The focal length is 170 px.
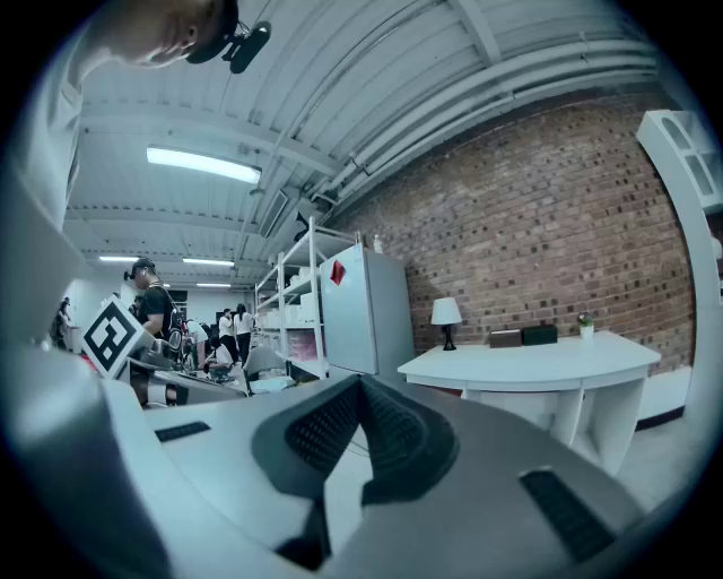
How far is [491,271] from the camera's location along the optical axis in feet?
3.376

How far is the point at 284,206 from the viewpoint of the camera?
6.840ft

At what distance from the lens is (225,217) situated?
2.357 meters

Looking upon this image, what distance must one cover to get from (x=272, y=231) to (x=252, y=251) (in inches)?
60.00

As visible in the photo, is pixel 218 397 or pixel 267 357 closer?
pixel 218 397

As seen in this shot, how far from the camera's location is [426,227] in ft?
4.613

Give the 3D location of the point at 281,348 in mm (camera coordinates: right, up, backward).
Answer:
(-1054, -773, -2021)

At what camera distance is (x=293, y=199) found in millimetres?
2050

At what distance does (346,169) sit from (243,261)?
152.77 inches

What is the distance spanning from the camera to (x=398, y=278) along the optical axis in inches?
53.74

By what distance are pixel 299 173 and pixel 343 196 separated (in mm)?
718

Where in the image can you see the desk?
[531, 363]

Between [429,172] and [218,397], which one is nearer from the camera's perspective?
[218,397]

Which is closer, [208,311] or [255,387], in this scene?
[255,387]

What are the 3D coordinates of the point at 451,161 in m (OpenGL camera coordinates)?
(0.795, 1.154, -1.211)

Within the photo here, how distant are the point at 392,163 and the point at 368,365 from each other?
1.812m

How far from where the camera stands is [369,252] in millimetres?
1140

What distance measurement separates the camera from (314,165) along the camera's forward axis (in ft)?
5.369
